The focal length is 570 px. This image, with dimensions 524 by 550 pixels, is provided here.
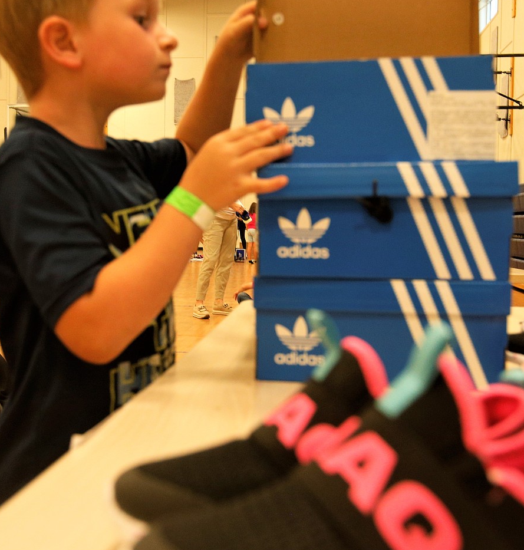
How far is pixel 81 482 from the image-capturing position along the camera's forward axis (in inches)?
17.9

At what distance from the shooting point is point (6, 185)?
2.09 feet

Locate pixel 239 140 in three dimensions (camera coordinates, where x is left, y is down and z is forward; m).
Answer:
(0.03, -0.16, 0.66)

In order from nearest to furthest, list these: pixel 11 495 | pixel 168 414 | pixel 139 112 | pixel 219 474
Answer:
pixel 219 474 → pixel 168 414 → pixel 11 495 → pixel 139 112

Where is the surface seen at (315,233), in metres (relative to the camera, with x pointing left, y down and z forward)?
(-0.06, -0.05, 0.69)

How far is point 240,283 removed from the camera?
6.30 m

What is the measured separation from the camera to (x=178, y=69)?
33.1 ft

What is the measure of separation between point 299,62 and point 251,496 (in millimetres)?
503

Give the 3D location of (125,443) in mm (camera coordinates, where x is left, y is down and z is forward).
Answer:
(121, 150, 530)

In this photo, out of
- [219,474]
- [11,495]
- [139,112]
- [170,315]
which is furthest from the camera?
[139,112]

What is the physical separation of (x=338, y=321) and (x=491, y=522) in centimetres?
41

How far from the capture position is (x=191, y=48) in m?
10.0

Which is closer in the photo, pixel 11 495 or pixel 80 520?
pixel 80 520

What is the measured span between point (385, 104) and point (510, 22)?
22.7 feet

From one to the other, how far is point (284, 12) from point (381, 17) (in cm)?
14

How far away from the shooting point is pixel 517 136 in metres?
6.27

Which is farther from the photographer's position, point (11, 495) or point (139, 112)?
point (139, 112)

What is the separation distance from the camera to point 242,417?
0.60m

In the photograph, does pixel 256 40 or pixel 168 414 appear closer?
pixel 168 414

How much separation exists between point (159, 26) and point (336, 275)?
1.35ft

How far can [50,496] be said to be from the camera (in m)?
0.43

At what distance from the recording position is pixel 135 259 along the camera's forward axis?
0.61 m

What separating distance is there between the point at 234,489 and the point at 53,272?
1.03ft
